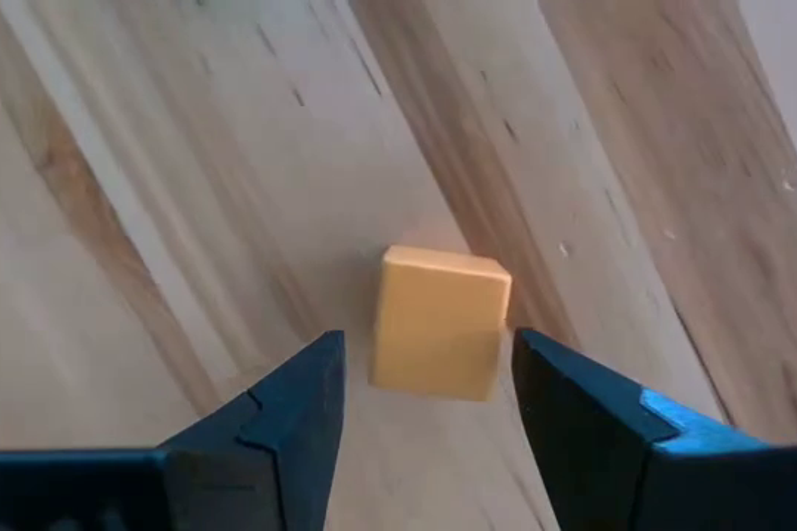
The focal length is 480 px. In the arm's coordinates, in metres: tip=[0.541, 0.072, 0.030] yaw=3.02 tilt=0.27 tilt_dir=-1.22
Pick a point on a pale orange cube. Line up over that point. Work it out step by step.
Pale orange cube: pixel (446, 288)
Where the gripper would land: (433, 346)
Gap right in the image ≈ 0.002 m
Gap up in the image ≈ 0.013 m
Image right, in the arm's axes = (cos(yaw), sin(yaw)) = (cos(3.02), sin(3.02)) = (-0.993, 0.121)
Image up, in the arm's axes = (-sin(yaw), cos(yaw)) = (-0.121, -0.993)
Move = gap right × image right + gap up × image up = 0.002 × (-0.993, 0.121) + 0.013 × (-0.121, -0.993) = (-0.004, -0.013) m
New position = tip + move = (0.541, 0.072) + (-0.004, -0.013) = (0.537, 0.059) m
Distance to move = √((-0.004)² + (-0.013)²) = 0.014 m
Lined up to begin with (within 0.02 m)? 0.014 < 0.02, so yes
